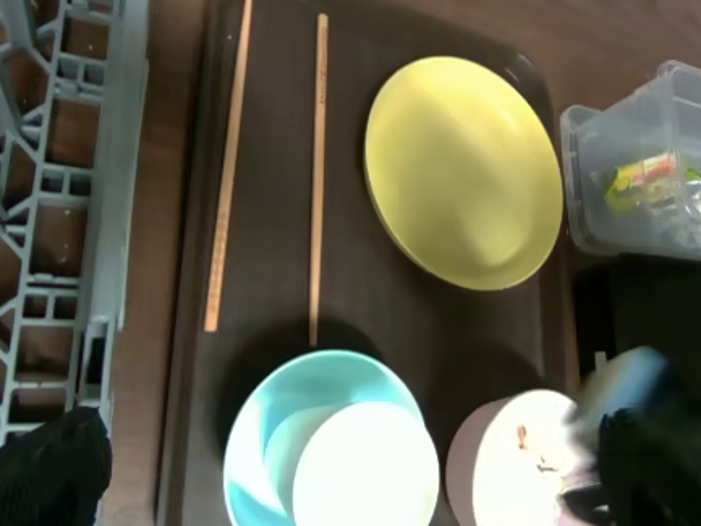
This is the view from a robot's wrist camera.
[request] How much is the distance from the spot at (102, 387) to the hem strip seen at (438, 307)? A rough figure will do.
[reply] There isn't a hem strip in this view.
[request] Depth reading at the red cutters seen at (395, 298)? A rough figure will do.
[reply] I don't see the red cutters anywhere in the frame.
